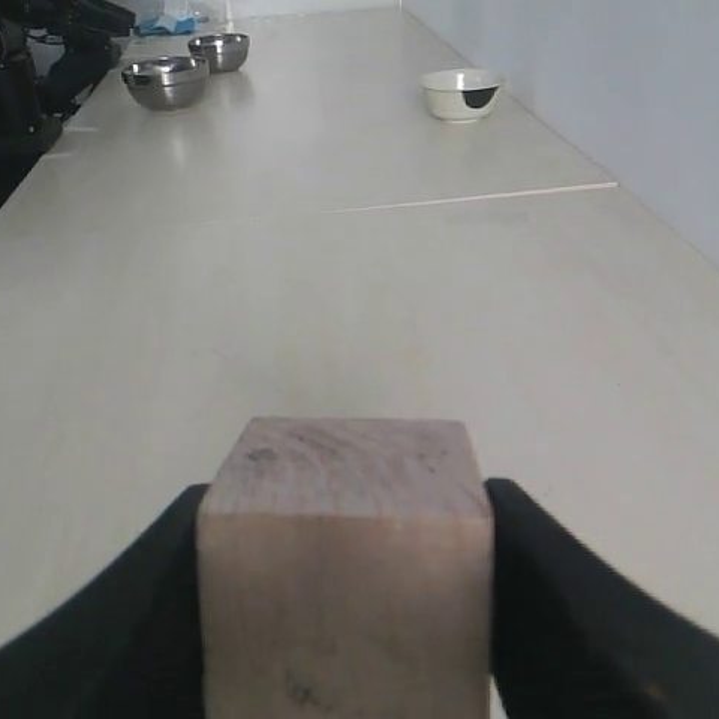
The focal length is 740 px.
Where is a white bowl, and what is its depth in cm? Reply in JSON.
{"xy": [462, 96], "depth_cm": 105.3}
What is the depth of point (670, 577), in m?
0.377
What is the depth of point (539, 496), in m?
0.431
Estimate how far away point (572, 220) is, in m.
0.757
